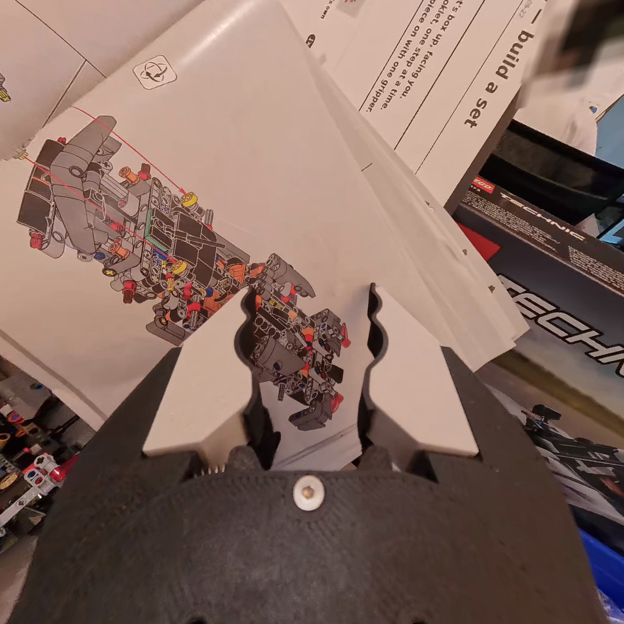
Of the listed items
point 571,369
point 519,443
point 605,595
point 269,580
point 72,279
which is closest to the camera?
point 269,580

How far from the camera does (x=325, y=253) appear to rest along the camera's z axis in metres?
0.153

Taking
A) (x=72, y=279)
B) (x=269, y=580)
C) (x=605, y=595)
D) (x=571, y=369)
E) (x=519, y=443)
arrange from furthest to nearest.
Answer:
1. (x=605, y=595)
2. (x=571, y=369)
3. (x=72, y=279)
4. (x=519, y=443)
5. (x=269, y=580)

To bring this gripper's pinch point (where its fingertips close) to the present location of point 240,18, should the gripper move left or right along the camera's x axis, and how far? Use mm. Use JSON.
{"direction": "left", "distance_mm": 36}

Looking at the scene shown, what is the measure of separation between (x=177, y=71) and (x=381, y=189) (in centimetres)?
11.8

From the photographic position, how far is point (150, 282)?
131 mm

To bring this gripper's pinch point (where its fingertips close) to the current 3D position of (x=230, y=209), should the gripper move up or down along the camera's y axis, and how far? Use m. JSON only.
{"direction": "up", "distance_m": 0.040}

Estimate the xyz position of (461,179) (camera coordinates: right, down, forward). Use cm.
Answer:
(8.7, -7.7, 15.3)

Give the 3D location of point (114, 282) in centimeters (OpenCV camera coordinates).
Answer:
(-9.5, -1.4, 12.6)

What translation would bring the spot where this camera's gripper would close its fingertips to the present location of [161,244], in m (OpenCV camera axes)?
(-0.076, -0.019, -0.021)

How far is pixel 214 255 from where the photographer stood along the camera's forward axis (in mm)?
138

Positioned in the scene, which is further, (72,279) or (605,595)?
(605,595)

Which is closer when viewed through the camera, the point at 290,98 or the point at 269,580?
the point at 269,580

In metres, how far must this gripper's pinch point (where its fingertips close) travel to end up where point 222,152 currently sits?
0.084

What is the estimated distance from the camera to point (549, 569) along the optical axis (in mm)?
44

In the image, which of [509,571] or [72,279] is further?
[72,279]

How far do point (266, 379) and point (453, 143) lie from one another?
0.579 feet

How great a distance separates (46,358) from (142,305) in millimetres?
46

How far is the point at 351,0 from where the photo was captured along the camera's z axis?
0.153 m

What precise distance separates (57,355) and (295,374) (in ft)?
0.382

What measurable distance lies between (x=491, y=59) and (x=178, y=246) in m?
0.203

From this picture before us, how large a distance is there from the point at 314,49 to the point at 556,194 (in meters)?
0.768

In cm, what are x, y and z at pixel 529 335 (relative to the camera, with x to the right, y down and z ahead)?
(14.4, 1.6, 17.3)

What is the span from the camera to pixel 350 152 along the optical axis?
6.00 inches

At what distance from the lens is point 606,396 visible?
0.166m

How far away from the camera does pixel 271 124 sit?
0.140 m

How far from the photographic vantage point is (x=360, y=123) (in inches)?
6.05
